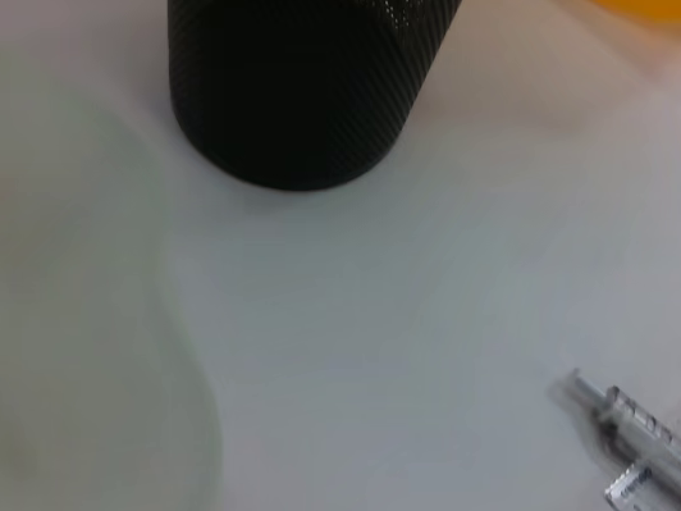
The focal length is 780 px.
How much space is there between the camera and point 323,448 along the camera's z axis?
0.720 feet

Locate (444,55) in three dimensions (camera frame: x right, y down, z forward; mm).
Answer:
(37, -72, 283)

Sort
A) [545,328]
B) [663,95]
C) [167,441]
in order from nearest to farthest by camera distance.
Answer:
[167,441]
[545,328]
[663,95]

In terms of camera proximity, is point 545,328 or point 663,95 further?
point 663,95

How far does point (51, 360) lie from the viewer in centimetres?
21.6

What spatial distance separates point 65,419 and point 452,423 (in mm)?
109

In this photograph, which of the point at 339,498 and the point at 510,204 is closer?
the point at 339,498

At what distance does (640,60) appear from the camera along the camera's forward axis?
0.299 metres

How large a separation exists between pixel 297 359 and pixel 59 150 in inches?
3.88

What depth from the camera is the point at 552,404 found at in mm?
238

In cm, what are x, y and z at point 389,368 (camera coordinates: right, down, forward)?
(1.5, 3.4, 23.3)

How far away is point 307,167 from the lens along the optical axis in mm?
240

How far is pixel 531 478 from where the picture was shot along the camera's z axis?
22.7 centimetres

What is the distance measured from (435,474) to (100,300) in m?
0.108

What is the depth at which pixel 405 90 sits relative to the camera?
0.229 metres

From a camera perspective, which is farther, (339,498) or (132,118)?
(132,118)

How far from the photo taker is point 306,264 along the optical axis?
0.241 metres

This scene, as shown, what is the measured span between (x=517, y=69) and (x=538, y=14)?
28 millimetres

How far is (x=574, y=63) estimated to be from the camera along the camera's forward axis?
0.961 feet

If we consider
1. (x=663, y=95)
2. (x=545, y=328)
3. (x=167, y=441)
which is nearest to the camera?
(x=167, y=441)

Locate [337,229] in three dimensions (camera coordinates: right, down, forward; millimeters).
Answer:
(-1, -8, 248)

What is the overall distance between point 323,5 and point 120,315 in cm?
10.5

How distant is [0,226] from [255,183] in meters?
0.077
